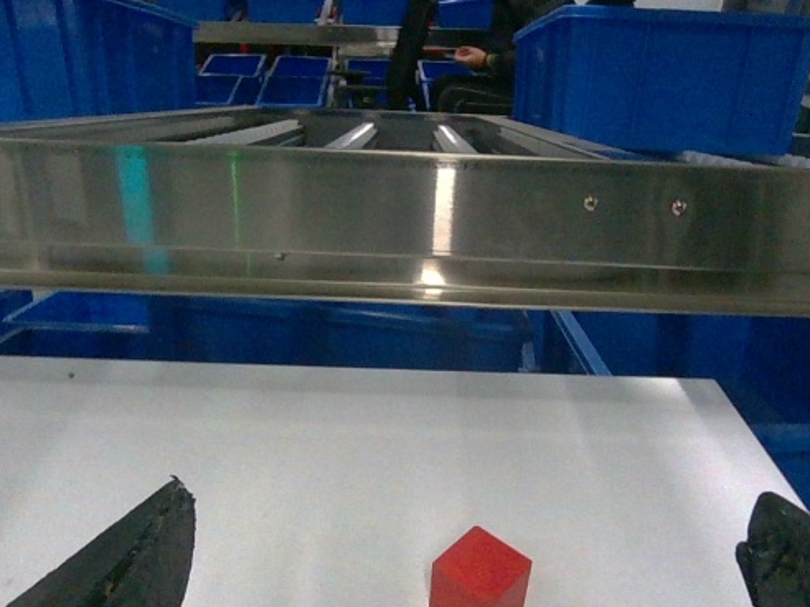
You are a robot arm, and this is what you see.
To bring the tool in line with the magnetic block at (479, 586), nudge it right.
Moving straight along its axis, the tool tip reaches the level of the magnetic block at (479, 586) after 137 mm.
